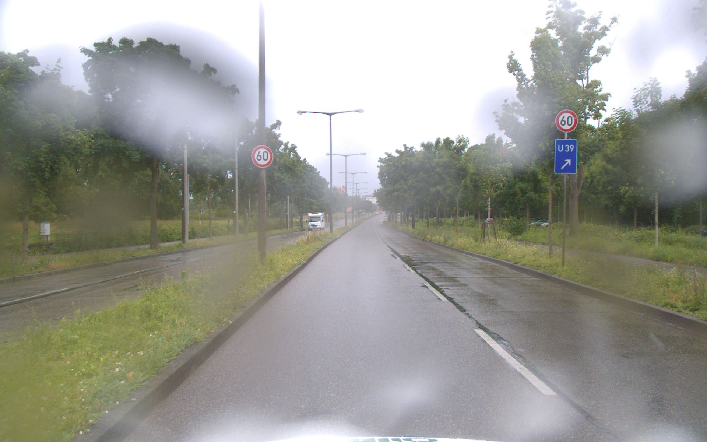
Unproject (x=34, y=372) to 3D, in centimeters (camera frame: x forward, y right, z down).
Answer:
(515, -282, 128)

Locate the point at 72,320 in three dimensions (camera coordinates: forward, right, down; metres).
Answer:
(7.53, -3.63, 1.24)

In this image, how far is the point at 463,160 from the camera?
3893 centimetres

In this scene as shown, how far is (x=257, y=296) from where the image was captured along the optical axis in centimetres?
1018

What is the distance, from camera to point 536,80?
751 inches

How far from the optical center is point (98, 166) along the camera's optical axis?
2944 centimetres

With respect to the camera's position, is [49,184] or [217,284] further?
[49,184]

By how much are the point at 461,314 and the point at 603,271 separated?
5364 mm

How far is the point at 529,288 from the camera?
1669cm

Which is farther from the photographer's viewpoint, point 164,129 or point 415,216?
point 415,216

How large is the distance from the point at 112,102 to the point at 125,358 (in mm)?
26663

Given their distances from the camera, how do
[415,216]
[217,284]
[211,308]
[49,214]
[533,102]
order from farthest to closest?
[415,216]
[49,214]
[533,102]
[217,284]
[211,308]

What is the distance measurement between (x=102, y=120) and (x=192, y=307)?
25449mm

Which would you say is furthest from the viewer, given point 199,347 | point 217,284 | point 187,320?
point 217,284

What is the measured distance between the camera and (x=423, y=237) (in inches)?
1860

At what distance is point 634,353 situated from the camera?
22.6ft

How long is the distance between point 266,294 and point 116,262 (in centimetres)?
1676

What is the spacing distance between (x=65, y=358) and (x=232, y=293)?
409 cm

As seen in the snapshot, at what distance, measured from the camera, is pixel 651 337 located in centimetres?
786

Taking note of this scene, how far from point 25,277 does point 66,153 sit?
475 centimetres

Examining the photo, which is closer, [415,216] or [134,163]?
[134,163]

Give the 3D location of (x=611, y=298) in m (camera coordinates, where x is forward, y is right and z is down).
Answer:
(11.58, 4.92, 1.50)

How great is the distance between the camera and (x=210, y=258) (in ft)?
52.9
